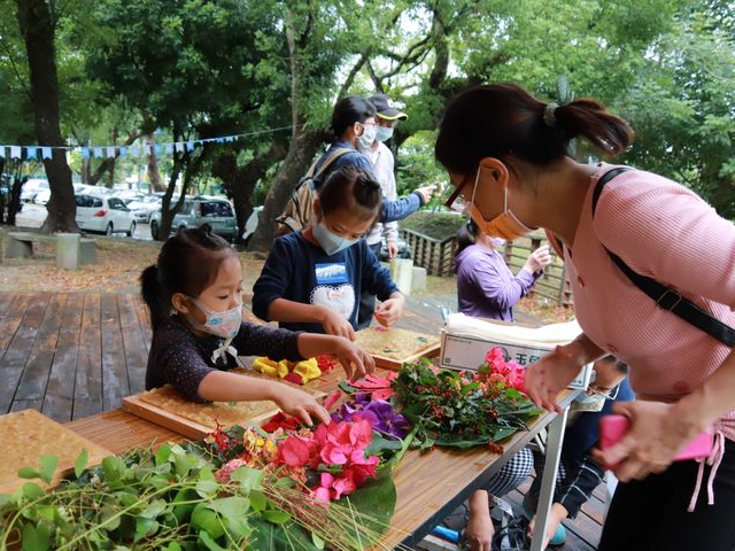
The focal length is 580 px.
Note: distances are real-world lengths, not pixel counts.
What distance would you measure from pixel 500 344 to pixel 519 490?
5.18ft

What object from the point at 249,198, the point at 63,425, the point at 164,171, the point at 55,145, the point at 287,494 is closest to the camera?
the point at 287,494

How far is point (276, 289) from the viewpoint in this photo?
2494 millimetres

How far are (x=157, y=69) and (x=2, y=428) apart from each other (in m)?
13.2

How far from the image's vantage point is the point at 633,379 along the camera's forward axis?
133 centimetres

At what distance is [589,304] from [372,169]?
7.96 feet

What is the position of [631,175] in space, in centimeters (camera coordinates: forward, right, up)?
(116, 53, 20)

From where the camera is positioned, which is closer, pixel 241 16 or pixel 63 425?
pixel 63 425

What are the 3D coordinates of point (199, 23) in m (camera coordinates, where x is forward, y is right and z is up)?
(11.88, -3.46, 5.19)

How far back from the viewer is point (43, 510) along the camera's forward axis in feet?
2.83

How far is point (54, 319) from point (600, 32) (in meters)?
8.52

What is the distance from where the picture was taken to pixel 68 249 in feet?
30.4

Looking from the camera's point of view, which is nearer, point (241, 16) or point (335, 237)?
point (335, 237)

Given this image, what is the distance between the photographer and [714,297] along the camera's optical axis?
101cm

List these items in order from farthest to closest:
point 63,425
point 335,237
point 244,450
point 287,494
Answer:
point 335,237, point 63,425, point 244,450, point 287,494

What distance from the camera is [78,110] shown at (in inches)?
580

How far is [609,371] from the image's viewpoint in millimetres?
2199

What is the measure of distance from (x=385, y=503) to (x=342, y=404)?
562 mm

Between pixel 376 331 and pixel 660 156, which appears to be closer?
pixel 376 331

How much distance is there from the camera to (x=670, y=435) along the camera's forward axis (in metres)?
1.04

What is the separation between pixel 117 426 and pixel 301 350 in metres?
0.68

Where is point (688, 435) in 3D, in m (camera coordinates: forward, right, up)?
(1.03, 0.58, -0.29)

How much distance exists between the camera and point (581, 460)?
8.79 feet
